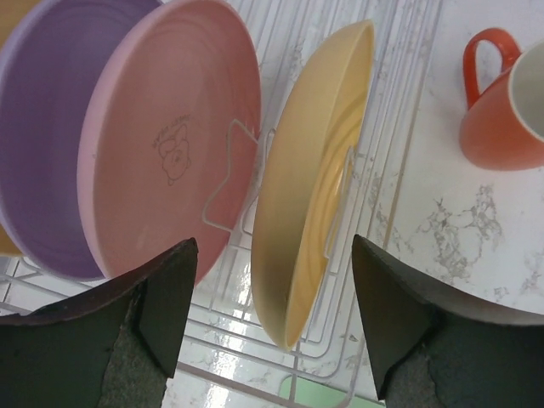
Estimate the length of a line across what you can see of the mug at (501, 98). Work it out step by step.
Real size ~ 11.2 cm
Edges: (501, 29), (501, 169)
Size in pixels = 169 - 29 = 140 px
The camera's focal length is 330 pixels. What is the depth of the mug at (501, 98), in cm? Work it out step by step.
Distance from the camera = focal length * real size / size in pixels = 330 * 11.2 / 140 = 26.4 cm
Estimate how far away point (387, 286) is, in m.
0.101
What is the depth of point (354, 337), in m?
0.305
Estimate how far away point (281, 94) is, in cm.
34.4
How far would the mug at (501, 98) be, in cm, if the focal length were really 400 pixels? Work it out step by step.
Distance from the camera = focal length * real size / size in pixels = 400 * 11.2 / 140 = 32.0 cm
